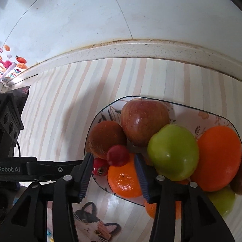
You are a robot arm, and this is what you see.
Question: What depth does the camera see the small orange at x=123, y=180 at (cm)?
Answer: 12.7 cm.

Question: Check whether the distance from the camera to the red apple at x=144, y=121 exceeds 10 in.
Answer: No.

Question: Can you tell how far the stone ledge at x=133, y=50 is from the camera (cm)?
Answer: 21.9 cm.

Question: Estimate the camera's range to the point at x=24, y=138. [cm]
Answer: 30.3 cm.

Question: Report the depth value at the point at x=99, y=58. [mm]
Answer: 268 mm.

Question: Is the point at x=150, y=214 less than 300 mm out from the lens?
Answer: Yes.

